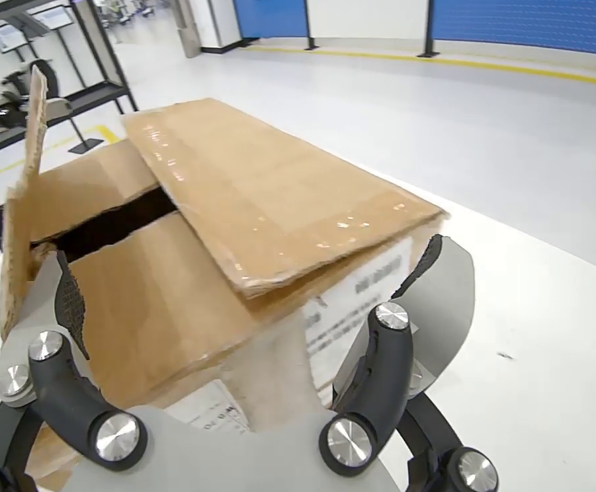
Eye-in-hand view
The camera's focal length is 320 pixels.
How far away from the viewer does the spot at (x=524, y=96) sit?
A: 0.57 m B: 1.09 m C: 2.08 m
C
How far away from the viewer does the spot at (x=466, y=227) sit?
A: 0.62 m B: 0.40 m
B
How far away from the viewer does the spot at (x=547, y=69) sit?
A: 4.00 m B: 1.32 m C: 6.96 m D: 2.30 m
D
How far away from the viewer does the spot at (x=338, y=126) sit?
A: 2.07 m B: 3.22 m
A
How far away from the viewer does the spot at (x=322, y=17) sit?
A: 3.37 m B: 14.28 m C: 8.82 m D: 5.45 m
A
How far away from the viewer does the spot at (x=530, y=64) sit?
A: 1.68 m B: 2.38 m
B
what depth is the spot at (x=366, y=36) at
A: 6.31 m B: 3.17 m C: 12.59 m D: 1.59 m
B
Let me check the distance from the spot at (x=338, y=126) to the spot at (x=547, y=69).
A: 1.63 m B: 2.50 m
A
